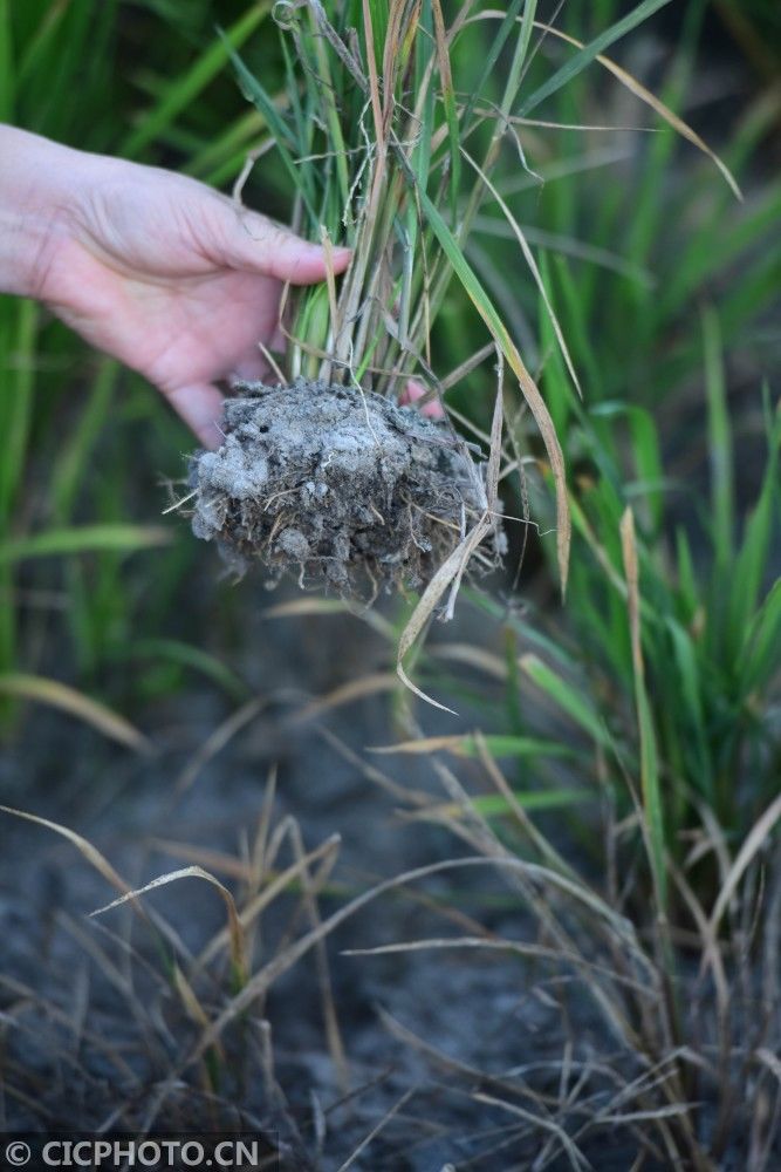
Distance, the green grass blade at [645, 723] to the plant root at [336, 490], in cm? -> 21.3
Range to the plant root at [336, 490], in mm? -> 791
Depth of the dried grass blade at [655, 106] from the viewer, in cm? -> 82.2
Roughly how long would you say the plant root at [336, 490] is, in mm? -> 151
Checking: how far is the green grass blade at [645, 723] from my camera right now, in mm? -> 875
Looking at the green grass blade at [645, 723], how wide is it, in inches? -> 0.3
